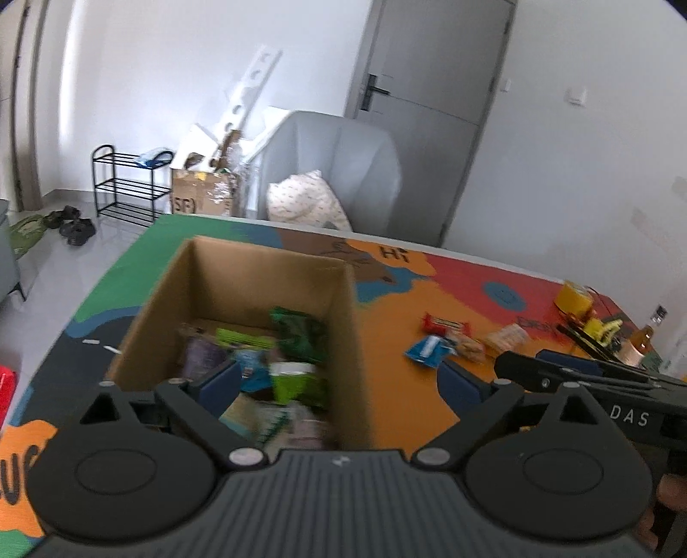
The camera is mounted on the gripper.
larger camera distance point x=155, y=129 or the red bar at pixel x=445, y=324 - point x=155, y=129
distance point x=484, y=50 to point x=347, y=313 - 7.0 ft
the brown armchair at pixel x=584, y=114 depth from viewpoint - not in the image
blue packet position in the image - x=427, y=350
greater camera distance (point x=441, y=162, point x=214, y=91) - point x=441, y=162
